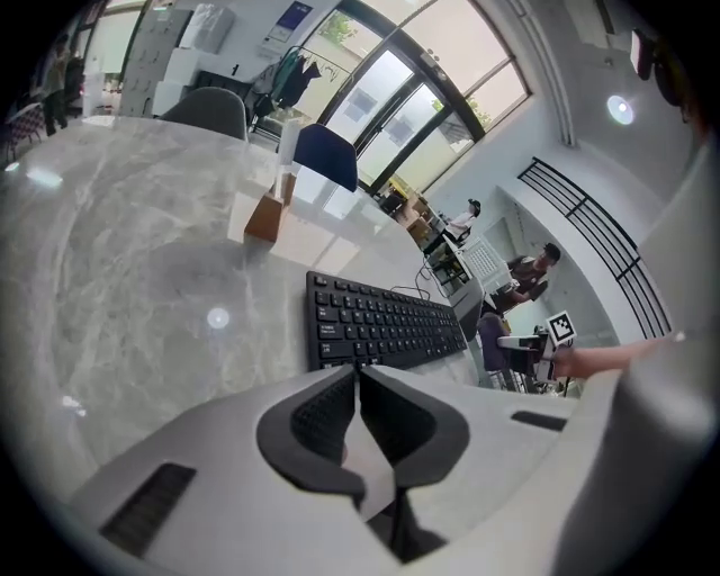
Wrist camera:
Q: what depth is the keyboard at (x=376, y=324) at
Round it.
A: 22 centimetres.
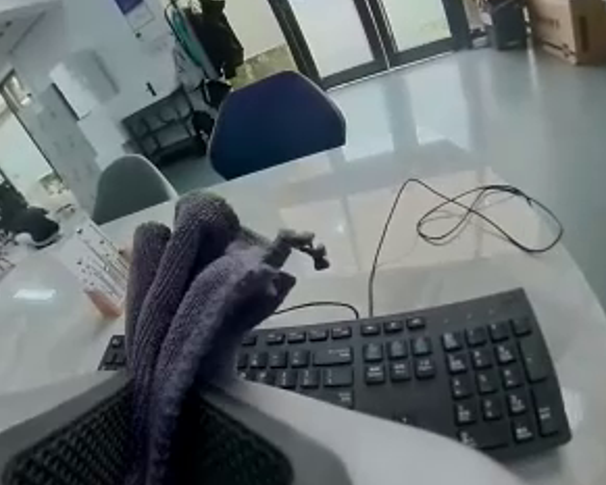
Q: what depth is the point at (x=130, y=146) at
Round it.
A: 302 centimetres.
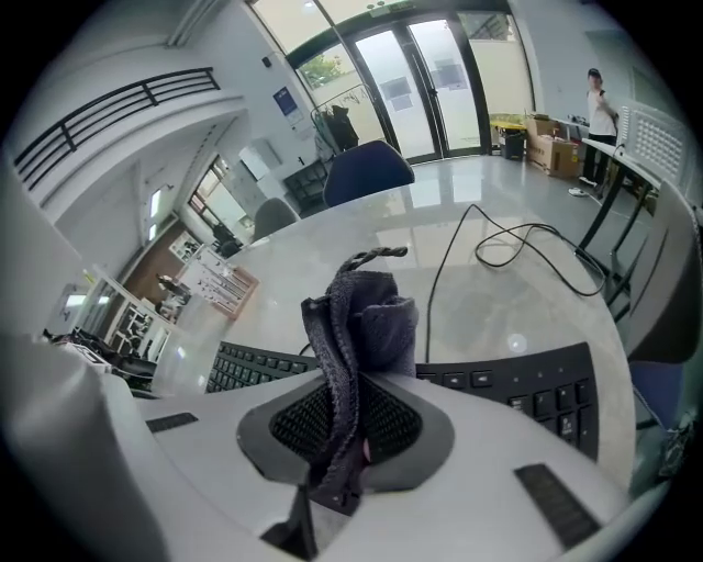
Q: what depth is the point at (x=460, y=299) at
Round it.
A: 15 centimetres.
